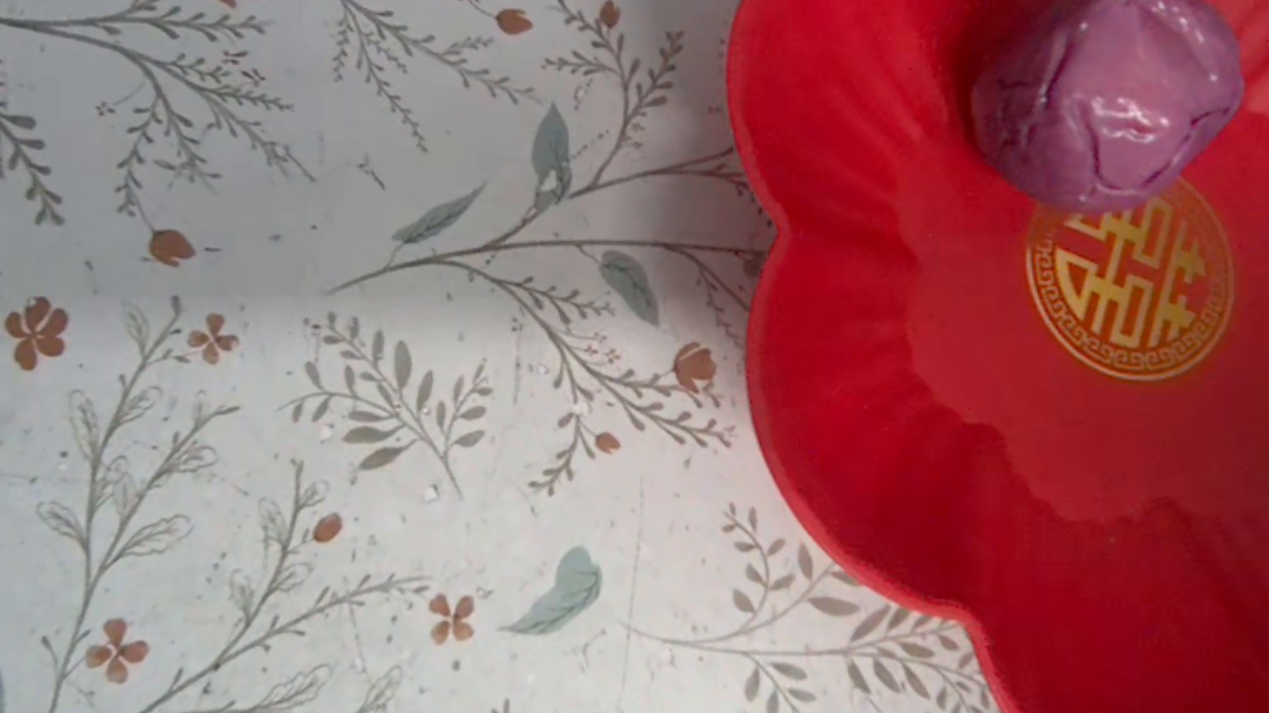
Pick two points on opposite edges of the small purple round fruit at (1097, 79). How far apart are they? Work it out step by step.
Real span ≈ 4.8 cm
Edges: (1048, 12), (1172, 181)
Span in the image = √((1172 − 1048)² + (181 − 12)²) = 210 px
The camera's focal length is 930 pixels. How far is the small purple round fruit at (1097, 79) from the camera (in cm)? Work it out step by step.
Depth = focal length × real span ÷ span in the image = 930 × 4.8 ÷ 210 = 21.3 cm
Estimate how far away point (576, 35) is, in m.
0.27
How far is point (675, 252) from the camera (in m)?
0.26
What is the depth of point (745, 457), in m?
0.25
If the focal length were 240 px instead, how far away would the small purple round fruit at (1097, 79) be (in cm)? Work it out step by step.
Depth = focal length × real span ÷ span in the image = 240 × 4.8 ÷ 210 = 5.5 cm
